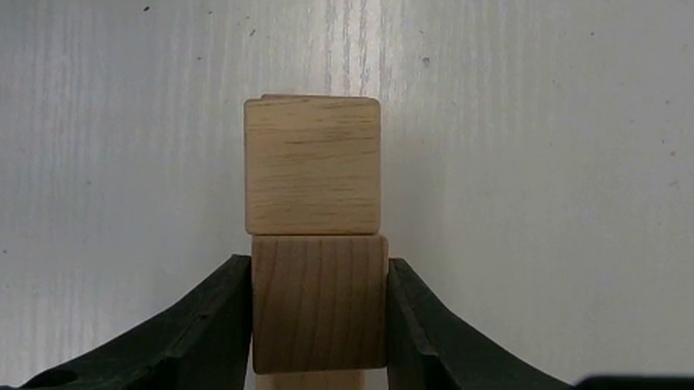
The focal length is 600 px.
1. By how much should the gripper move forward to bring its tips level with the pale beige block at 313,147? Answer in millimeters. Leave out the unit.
9
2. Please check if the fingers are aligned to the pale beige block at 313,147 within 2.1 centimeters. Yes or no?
no
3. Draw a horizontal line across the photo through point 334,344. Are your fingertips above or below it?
above
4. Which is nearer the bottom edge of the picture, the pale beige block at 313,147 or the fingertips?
the fingertips
